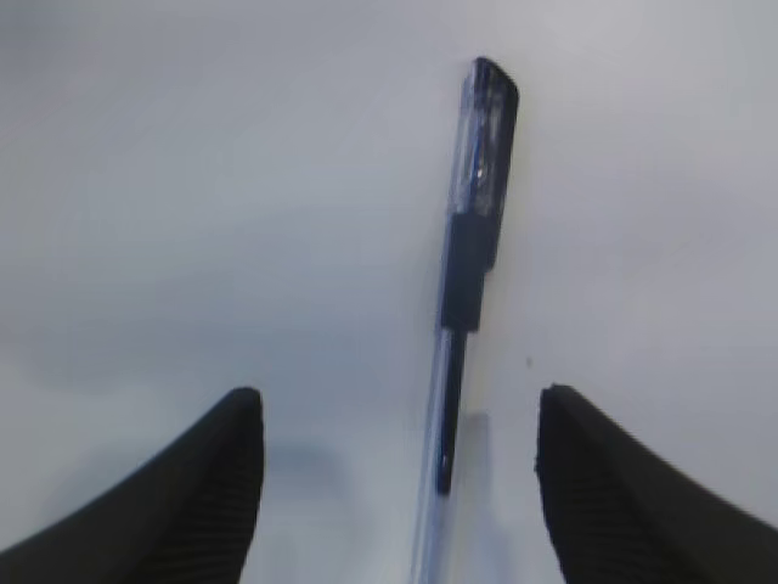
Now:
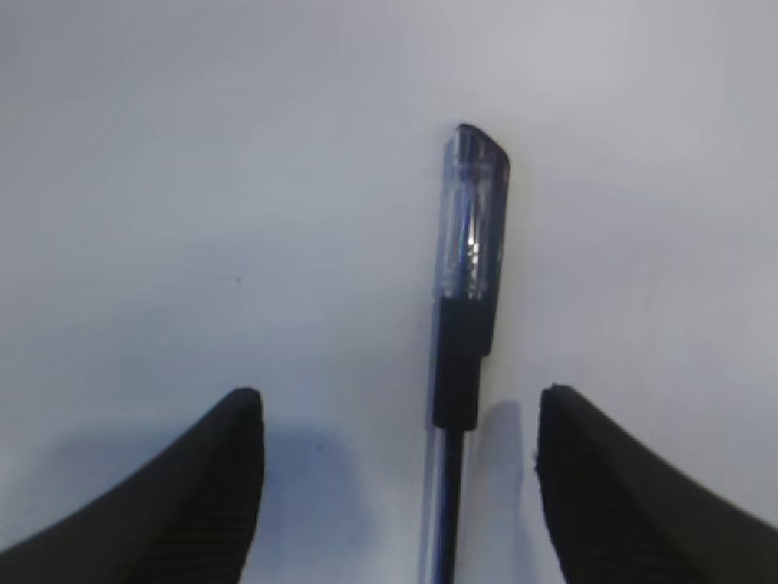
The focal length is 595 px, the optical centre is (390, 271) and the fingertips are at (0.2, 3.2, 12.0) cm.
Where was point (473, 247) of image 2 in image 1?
[482, 169]
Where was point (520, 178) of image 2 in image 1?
[529, 116]
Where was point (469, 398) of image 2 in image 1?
[474, 306]
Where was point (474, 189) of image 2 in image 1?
[487, 116]
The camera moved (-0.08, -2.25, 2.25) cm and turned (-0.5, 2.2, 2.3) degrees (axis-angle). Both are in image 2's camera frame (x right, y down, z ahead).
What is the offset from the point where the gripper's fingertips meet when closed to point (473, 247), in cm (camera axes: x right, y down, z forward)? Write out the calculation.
In image 1: (482, 169)
Lens distortion: small
Without the rotation = (482, 169) rotated by (0.5, -2.2, -2.3) degrees = (455, 161)
Disparity in y = 161 − 247 = -86 px
Pixels from centre = 161 − 271 = -110 px
Depth = (focal length × move down − pixels from centre × move ahead) ÷ disparity = (595 × (-2.25) − (-110) × 2.25) ÷ (-86) = (-1338.75 − (-247.5)) ÷ (-86) = -1091.25 ÷ (-86) = 12.7 cm
Right of the camera = (x − centre x) × depth ÷ focal length = (473 − 390) × 12.7 ÷ 595 = 1.8 cm
Down from the camera = (y − centre y) × depth ÷ focal length = (247 − 271) × 12.7 ÷ 595 = -0.5 cm
From the fingertips = (right, down, depth) − fingertips = (1.8, -0.5, 12.7) − (0.2, 3.2, 12.0) = (1.6, -3.7, 0.7) cm
Between the fingers? no
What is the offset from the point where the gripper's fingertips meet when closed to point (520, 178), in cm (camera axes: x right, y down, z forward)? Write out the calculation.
In image 1: (529, 116)
Lens distortion: small
Without the rotation = (529, 116) rotated by (0.5, -2.2, -2.3) degrees = (499, 107)
Disparity in y = 107 − 178 = -71 px
Pixels from centre = 107 − 271 = -164 px
Depth = (focal length × move down − pixels from centre × move ahead) ÷ disparity = (595 × (-2.25) − (-164) × 2.25) ÷ (-71) = (-1338.75 − (-369)) ÷ (-71) = -969.75 ÷ (-71) = 13.7 cm
Right of the camera = (x − centre x) × depth ÷ focal length = (520 − 390) × 13.7 ÷ 595 = 3.0 cm
Down from the camera = (y − centre y) × depth ÷ focal length = (178 − 271) × 13.7 ÷ 595 = -2.1 cm
From the fingertips = (right, down, depth) − fingertips = (3.0, -2.1, 13.7) − (0.2, 3.2, 12.0) = (2.8, -5.3, 1.7) cm
Between the fingers? no
